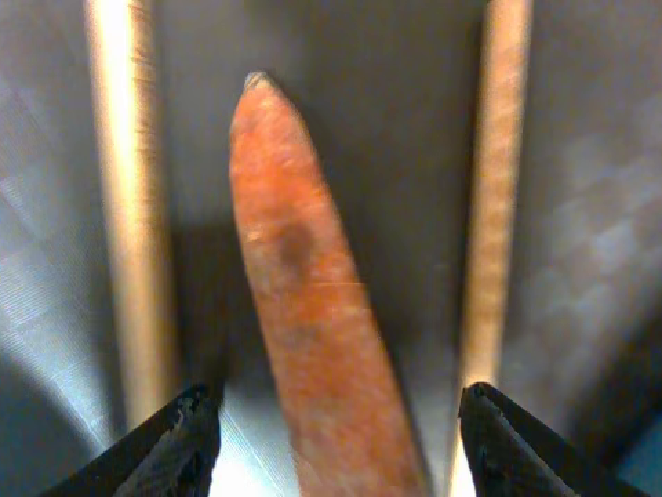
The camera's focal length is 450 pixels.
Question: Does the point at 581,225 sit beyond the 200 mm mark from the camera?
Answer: no

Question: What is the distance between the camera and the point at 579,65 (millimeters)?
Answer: 106 mm

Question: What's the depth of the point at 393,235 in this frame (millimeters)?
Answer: 101 mm

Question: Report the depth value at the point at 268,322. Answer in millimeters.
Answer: 81 mm

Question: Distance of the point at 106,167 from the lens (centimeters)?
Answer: 8.6 cm

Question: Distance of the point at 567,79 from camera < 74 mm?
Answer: no

